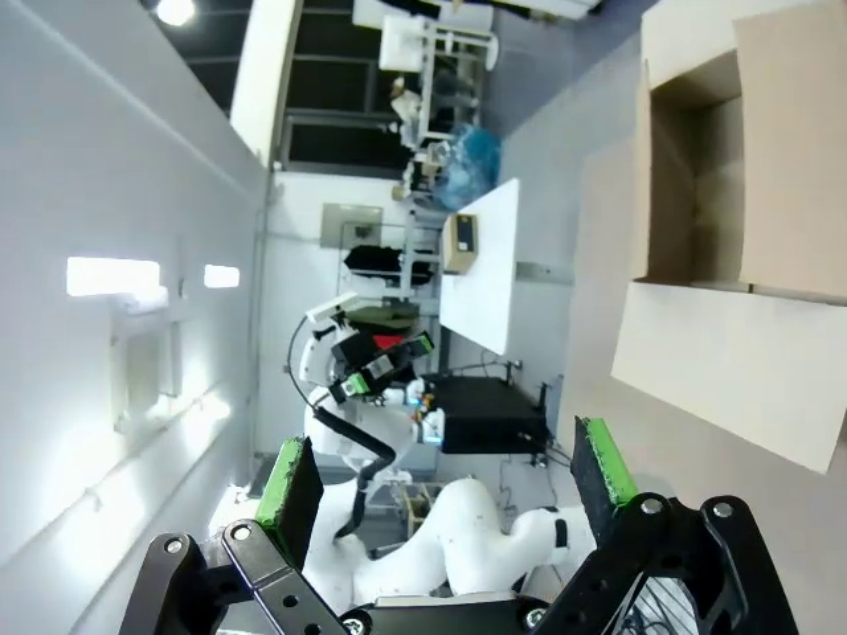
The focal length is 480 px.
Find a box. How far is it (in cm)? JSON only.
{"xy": [459, 234], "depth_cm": 184.7}
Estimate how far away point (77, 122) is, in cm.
144.5
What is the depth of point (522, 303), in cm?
343.2
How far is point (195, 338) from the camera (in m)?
3.03
